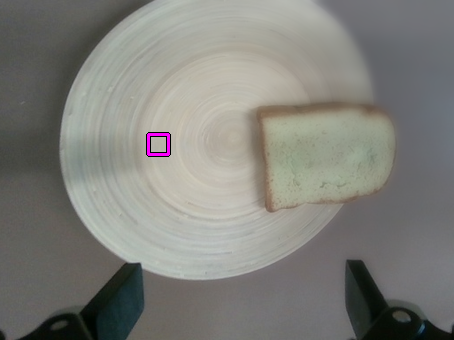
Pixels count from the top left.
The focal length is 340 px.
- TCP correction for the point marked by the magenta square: left: 9.3 cm / up: 4.2 cm
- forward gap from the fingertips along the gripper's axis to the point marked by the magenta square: 16.5 cm
